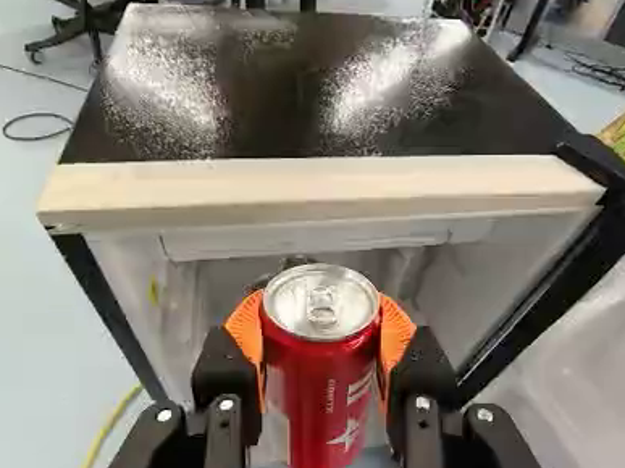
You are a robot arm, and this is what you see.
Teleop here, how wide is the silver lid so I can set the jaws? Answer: ~2.1 in.
